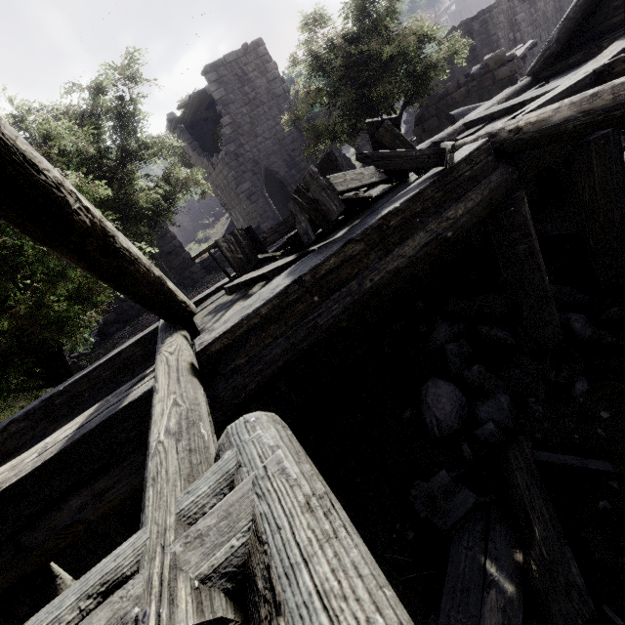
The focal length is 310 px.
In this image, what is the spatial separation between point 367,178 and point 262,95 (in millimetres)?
18704

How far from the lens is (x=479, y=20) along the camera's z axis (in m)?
18.0

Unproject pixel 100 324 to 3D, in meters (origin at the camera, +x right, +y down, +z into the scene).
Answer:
(-10.96, 0.63, 16.12)

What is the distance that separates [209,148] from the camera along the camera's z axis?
2239 cm

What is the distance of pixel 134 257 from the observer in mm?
2963

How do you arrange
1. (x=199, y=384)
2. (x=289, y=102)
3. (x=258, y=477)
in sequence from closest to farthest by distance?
(x=258, y=477) < (x=199, y=384) < (x=289, y=102)

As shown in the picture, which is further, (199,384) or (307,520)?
(199,384)

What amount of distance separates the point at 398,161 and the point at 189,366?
11.2ft

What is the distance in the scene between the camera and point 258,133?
1841cm

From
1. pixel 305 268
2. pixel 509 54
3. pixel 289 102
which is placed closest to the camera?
pixel 305 268

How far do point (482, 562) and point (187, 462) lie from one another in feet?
13.4

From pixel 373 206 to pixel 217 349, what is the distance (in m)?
3.12

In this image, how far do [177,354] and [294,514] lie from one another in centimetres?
261

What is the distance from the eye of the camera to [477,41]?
18.7m

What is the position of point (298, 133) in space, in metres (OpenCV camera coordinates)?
(-0.88, -11.17, 19.48)

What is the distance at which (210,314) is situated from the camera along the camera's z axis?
4281 millimetres

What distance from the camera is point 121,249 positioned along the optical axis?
109 inches

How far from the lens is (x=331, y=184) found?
318 cm

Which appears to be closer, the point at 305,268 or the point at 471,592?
the point at 305,268

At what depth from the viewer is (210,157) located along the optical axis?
19906 mm

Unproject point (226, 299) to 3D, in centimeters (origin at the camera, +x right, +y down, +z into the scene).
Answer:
(-127, -19, 459)

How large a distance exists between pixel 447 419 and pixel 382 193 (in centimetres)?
383

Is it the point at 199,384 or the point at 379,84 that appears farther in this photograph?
the point at 379,84
